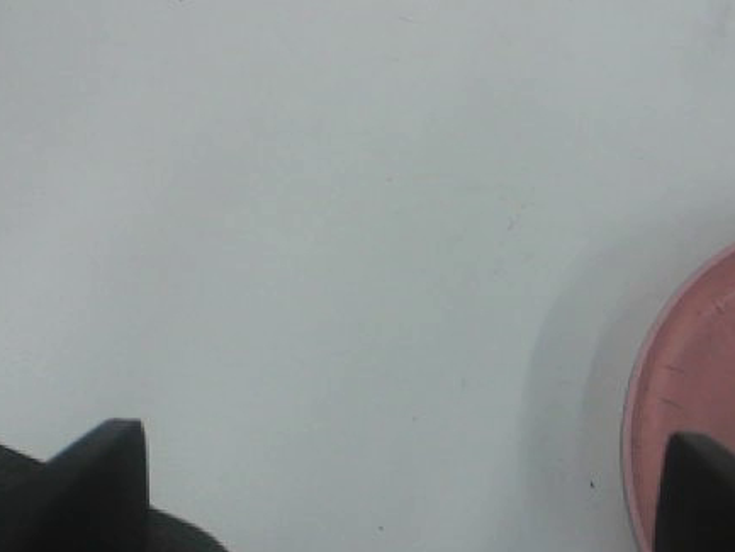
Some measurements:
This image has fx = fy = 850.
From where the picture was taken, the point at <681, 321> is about 0.340 meters away.
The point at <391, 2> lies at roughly 0.408 meters from the camera.
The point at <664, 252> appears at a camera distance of 0.361 meters.
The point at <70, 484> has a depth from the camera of 0.095 meters.
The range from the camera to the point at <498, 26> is 0.400 meters.
